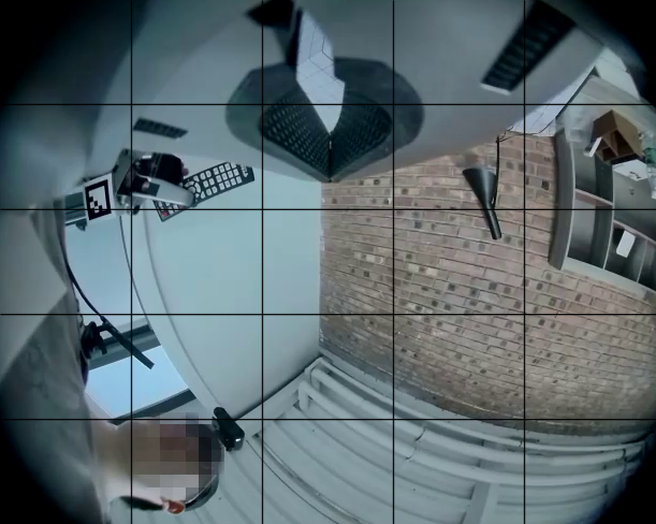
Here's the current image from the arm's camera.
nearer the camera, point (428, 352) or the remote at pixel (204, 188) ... the remote at pixel (204, 188)
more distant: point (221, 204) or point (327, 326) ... point (327, 326)
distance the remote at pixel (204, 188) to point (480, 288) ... 110 centimetres
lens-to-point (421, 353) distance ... 92 centimetres
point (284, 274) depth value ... 109 centimetres
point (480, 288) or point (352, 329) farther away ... point (352, 329)
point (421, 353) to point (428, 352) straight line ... 5 centimetres
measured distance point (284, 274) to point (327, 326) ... 70 centimetres
